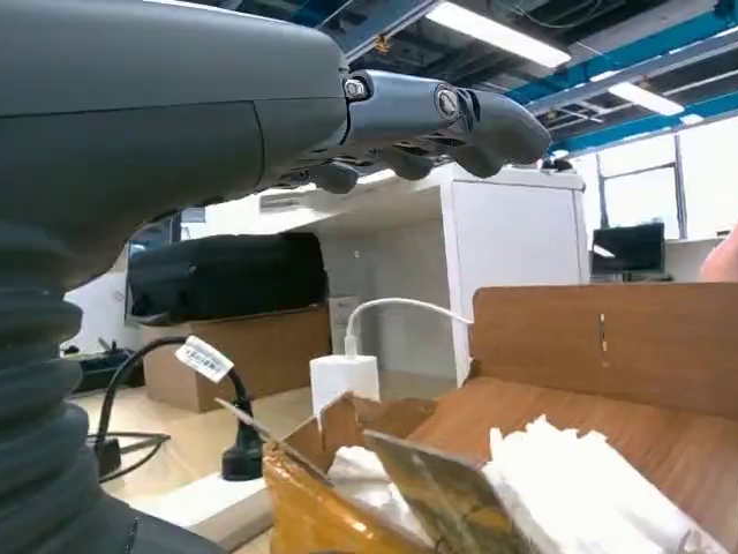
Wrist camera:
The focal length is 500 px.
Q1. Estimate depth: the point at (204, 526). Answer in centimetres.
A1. approx. 27.3 centimetres

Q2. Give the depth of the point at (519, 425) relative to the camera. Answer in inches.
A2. approx. 10.4 inches

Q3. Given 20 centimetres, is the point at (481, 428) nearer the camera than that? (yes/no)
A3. no

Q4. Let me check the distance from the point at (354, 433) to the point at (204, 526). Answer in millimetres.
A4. approx. 92 millimetres

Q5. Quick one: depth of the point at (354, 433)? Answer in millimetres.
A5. approx. 282 millimetres

